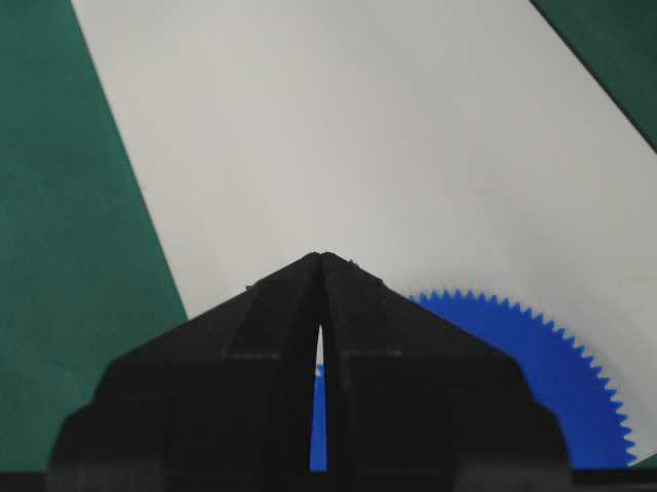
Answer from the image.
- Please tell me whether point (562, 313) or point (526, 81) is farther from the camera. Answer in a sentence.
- Between point (562, 313) and point (526, 81), the greater distance from the camera belongs to point (526, 81).
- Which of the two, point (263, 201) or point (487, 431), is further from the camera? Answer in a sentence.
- As for point (263, 201) and point (487, 431), the farther away is point (263, 201).
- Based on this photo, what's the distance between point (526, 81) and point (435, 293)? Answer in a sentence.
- A straight line from point (526, 81) to point (435, 293) would be 12.2 centimeters long.
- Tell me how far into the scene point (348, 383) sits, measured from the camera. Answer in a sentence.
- From the viewpoint of this photo, point (348, 383) is 8.1 centimeters away.
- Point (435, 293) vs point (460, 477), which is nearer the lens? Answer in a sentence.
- Of the two, point (435, 293) and point (460, 477), the one nearest the camera is point (460, 477).
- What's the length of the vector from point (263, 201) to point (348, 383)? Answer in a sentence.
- The actual distance between point (263, 201) and point (348, 383) is close to 23.5 centimeters.
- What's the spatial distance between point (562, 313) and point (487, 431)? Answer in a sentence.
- Measured point to point, point (562, 313) and point (487, 431) are 21.3 centimeters apart.
